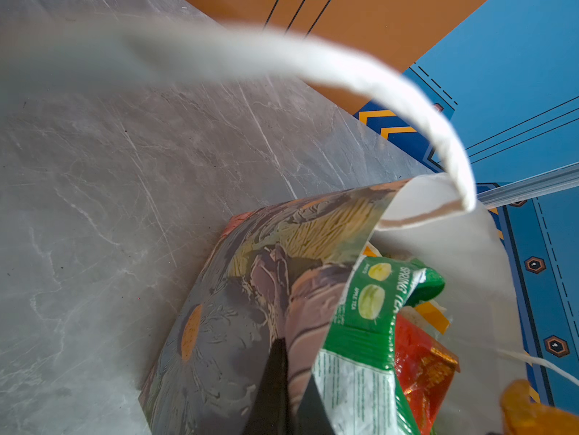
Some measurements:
Measure how much further back pixel [219, 139] is relative to pixel [471, 237].
20.2 centimeters

Looking at this photo, what's the depth of pixel [148, 128]?
32.8 centimeters

Does pixel [399, 22] or pixel [465, 266] sit farther from the camera?
pixel [399, 22]

Tell me the distance between pixel [400, 141] and pixel [399, 22].
30.7 centimeters

Please report the distance between the lens and pixel [419, 30].
43.2 centimeters

